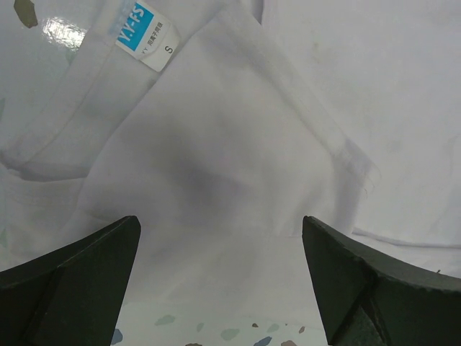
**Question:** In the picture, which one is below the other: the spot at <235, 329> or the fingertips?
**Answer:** In the picture, the spot at <235, 329> is below the fingertips.

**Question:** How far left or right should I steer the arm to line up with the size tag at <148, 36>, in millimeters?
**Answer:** Looks like 37 mm left.

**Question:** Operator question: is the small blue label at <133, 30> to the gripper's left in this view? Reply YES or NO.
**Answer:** YES

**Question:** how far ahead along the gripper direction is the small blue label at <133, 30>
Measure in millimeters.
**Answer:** Close to 72 mm.

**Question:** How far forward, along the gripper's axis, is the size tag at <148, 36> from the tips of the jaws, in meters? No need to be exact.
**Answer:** That'd be 0.07 m.

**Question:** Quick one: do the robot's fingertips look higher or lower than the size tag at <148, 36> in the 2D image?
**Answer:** In the 2D image, the robot's fingertips appear lower than the size tag at <148, 36>.

